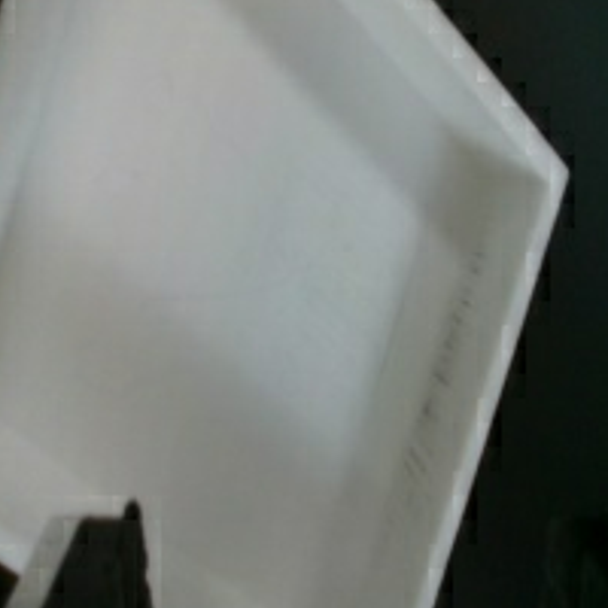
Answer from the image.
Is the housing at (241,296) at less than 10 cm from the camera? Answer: No
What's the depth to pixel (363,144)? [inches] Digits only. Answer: 6.7
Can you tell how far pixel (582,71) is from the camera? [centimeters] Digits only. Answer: 18.6
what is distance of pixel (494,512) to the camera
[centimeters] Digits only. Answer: 19.7
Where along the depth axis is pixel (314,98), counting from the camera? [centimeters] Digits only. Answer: 16.5
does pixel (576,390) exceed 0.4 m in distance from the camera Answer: No
